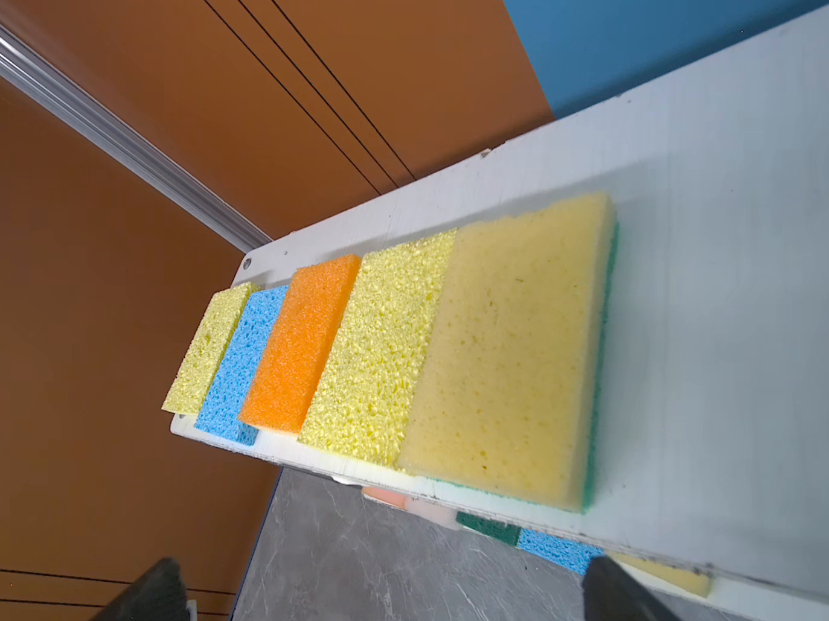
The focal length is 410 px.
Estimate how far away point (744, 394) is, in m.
0.122
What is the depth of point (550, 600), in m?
0.433
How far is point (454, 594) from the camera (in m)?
0.501
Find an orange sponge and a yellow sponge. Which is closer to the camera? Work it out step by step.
Orange sponge: at (301, 338), depth ≈ 26.7 cm
Yellow sponge: at (357, 413), depth ≈ 20.8 cm
Comparison: 20.8 < 26.7
Answer: yellow sponge
